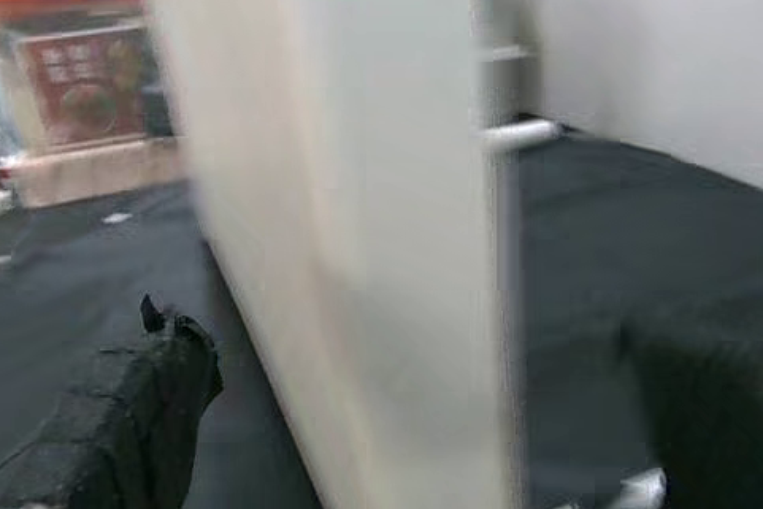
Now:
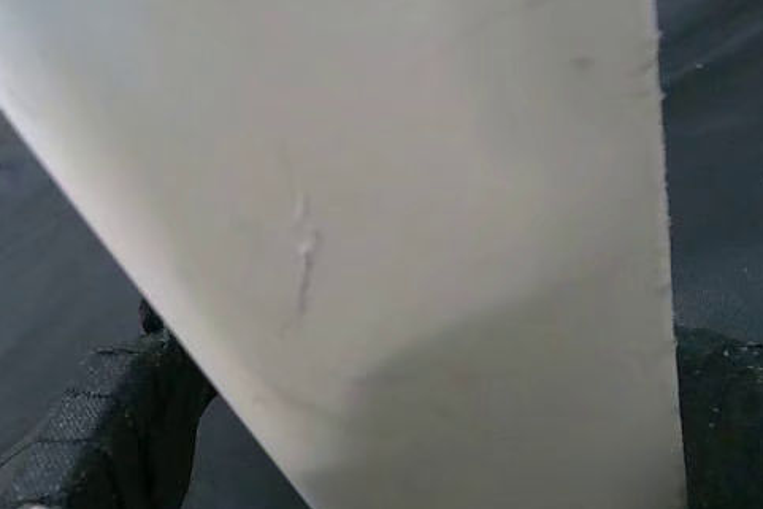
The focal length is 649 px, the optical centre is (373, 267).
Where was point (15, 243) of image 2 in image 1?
[66, 320]
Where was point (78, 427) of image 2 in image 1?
on the gripper
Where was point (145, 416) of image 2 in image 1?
on the gripper
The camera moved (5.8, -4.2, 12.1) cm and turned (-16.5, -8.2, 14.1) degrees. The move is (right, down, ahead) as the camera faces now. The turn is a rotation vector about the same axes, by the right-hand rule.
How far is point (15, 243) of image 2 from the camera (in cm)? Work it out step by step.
In image 1: (66, 320)
Lens distortion: small
With the camera's turn undone = (66, 320) rotated by (16.5, 8.2, -14.1) degrees = (170, 194)
Shift in x = 170 - 15 = 155 px
Pixels from centre = 170 - 373 = -203 px
Depth = (focal length * move right - pixels from centre * move ahead) / shift = (649 * 5.8 - (-203) * 12.1) / 155 = (3764.2 - (-2456.3)) / 155 = 6220.5 / 155 = 40.1 cm
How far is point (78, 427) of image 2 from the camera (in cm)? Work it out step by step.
In image 1: it moves with the camera, so can't triangulate
Depth ≈ 6.7 cm
